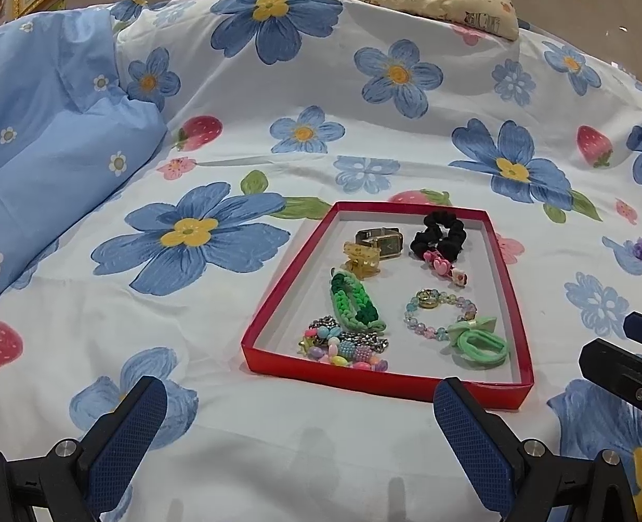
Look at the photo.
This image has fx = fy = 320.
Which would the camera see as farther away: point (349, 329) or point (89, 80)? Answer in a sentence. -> Of the pair point (349, 329) and point (89, 80), the one farther out is point (89, 80).
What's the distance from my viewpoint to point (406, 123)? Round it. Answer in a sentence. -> Point (406, 123) has a depth from the camera of 0.59 metres.
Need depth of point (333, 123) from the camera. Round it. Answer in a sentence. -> Point (333, 123) lies at roughly 0.61 metres from the camera.
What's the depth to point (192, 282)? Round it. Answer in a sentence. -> Point (192, 282) lies at roughly 0.32 metres from the camera.
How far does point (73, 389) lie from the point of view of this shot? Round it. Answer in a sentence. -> From the lens, point (73, 389) is about 0.20 metres away.
